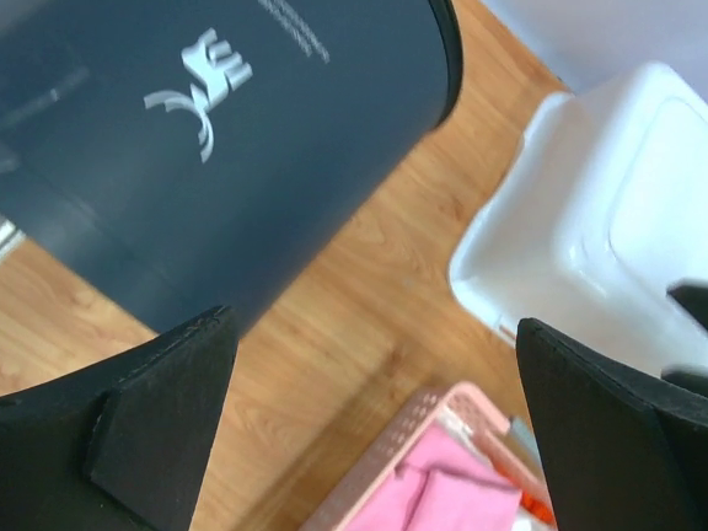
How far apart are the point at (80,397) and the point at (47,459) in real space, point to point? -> 14 millimeters
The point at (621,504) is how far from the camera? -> 82 millimeters
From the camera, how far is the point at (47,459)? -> 67 millimeters
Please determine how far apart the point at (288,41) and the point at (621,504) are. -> 243 millimeters
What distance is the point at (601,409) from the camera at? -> 90 millimeters
